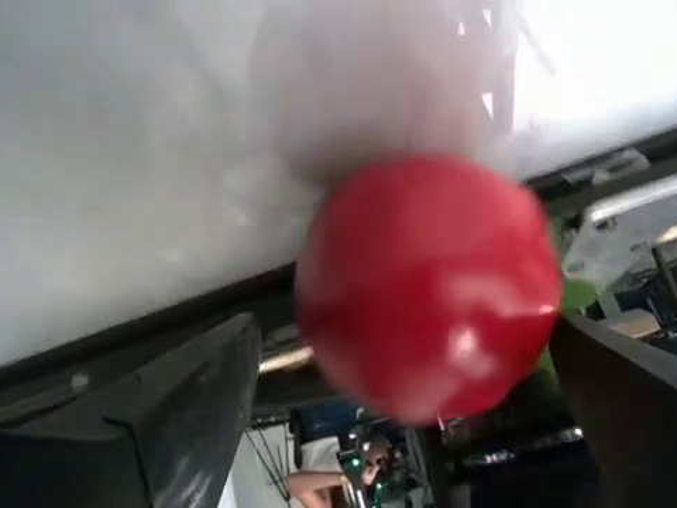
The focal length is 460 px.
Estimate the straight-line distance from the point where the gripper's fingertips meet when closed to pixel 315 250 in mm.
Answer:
31

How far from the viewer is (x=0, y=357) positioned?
199 millimetres

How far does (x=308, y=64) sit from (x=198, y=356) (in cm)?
6.0

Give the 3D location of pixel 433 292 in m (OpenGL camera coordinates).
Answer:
(0.020, -0.008, -0.093)

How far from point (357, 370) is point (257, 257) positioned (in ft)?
0.255

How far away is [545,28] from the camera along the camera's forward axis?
99mm

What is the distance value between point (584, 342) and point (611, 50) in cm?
7.5

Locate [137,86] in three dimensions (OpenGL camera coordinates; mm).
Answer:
(-38, 32, -88)

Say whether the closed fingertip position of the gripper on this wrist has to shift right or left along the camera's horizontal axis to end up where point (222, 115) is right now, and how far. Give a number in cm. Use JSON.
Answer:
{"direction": "left", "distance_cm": 4.2}

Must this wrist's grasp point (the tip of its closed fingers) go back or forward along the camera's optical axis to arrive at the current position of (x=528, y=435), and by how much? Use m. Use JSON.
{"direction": "forward", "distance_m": 0.045}

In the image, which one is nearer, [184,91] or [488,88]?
[184,91]

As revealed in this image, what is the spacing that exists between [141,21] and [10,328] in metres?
0.147

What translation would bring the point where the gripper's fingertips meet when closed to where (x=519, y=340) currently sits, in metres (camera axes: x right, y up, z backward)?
(0.022, 0.001, 0.012)

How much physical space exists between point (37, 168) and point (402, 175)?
8.0 cm

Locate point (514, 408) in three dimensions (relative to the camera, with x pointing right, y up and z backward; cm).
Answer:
(6.1, -5.4, -15.5)

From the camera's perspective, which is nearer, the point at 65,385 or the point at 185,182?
the point at 185,182

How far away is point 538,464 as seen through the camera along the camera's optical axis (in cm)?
13.2

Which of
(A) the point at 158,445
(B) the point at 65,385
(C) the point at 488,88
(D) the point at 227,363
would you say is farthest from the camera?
(B) the point at 65,385

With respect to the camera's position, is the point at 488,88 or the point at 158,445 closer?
the point at 158,445

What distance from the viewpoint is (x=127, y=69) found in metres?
0.084

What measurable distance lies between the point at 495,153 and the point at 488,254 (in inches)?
2.42

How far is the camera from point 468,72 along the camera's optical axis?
0.345 feet

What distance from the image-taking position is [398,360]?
0.097 metres

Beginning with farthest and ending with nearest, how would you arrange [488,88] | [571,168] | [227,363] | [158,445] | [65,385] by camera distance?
[65,385]
[571,168]
[488,88]
[227,363]
[158,445]

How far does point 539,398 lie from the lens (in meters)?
0.151

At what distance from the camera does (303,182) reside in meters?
0.131

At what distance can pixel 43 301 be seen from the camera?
0.524 feet
